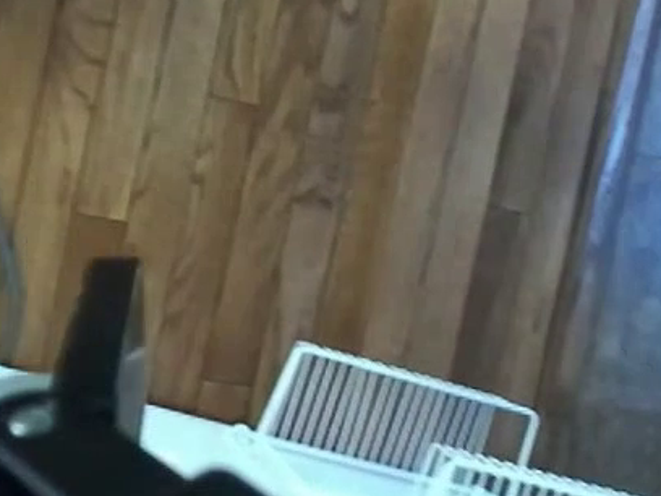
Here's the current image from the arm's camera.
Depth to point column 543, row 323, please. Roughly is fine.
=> about 135 cm
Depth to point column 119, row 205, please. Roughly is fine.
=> about 119 cm
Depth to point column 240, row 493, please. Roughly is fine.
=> about 10 cm
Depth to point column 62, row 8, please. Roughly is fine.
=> about 114 cm
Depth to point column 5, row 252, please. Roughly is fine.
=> about 116 cm
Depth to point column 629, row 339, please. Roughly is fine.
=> about 139 cm
